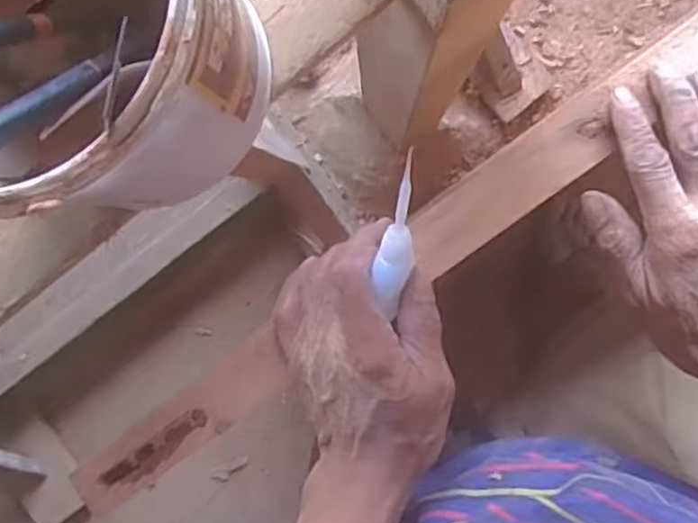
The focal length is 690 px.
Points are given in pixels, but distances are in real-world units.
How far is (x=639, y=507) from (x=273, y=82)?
0.322m

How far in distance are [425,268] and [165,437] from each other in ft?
0.667

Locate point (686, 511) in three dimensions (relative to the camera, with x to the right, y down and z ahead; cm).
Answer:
(17.6, 12.9, 38.4)

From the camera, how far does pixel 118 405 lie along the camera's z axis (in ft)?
4.406

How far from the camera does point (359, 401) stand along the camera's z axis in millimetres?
386

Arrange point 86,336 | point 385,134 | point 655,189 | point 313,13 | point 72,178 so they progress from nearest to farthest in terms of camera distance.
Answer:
point 72,178, point 655,189, point 313,13, point 385,134, point 86,336

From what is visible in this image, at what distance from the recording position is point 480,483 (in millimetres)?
421

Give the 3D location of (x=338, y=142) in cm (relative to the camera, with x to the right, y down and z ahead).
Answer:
(-2.0, -21.8, 123.4)

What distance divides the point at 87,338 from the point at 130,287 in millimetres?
129

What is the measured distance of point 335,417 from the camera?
0.398m

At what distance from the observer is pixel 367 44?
3.341 feet

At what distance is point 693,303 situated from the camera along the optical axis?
376mm

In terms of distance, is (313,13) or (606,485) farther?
(313,13)

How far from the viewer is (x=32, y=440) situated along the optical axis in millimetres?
1280

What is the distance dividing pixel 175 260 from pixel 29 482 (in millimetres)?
498

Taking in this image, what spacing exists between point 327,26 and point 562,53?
86.9cm

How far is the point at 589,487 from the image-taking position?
0.385 meters

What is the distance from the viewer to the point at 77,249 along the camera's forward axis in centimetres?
45.5

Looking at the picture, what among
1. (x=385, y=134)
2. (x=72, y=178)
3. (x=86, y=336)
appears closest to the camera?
(x=72, y=178)

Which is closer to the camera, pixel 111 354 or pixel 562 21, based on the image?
pixel 562 21

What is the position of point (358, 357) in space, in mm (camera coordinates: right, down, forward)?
(5, 51, 382)

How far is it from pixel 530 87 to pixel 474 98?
95 mm

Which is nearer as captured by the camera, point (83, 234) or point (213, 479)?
point (83, 234)
